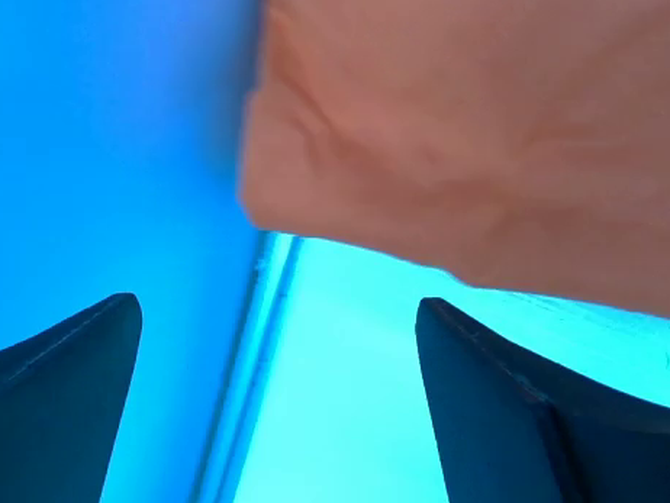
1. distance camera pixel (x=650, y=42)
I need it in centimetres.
22.0 cm
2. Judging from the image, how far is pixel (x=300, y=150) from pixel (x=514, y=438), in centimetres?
20.9 cm
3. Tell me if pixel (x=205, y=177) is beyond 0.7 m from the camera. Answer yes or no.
no
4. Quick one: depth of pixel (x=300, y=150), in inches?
10.8 in
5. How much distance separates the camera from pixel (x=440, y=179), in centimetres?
26.0 cm
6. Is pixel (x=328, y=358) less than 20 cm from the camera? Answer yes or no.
no
